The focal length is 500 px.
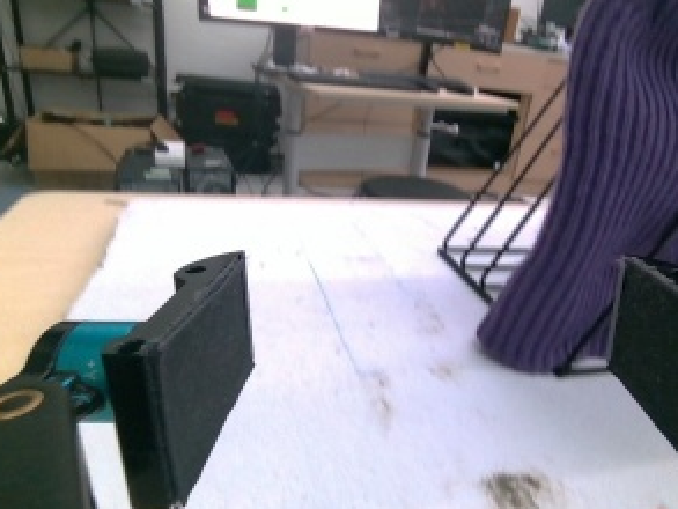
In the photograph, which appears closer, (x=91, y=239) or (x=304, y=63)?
(x=91, y=239)

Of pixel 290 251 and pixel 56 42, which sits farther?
pixel 56 42

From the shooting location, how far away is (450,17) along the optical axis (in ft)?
6.339

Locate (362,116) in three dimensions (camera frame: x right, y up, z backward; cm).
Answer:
(11.7, 66.0, -241.3)

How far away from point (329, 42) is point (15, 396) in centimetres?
273.7

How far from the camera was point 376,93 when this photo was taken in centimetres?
152.3

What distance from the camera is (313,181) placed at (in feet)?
8.261

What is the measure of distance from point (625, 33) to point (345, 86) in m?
1.423

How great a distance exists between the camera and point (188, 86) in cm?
272.2

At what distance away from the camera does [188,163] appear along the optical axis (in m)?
1.744

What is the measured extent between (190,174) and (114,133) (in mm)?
864

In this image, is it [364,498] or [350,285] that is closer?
[364,498]

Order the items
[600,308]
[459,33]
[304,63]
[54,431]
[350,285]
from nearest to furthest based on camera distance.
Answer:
[54,431], [600,308], [350,285], [459,33], [304,63]

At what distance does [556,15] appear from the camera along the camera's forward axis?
3.133 meters

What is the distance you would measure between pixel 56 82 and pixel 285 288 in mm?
3182

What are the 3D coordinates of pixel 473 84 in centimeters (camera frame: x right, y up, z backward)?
(75.3, 94.9, -275.0)

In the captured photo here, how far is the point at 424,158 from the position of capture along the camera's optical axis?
2.189 meters

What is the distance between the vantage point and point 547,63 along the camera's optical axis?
2.807 meters

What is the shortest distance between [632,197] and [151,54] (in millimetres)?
3266

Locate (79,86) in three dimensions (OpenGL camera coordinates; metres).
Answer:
(-1.454, 0.948, -2.966)

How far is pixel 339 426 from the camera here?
211mm

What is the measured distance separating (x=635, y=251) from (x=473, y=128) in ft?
9.402

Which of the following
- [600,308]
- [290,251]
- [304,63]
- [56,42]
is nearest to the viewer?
[600,308]
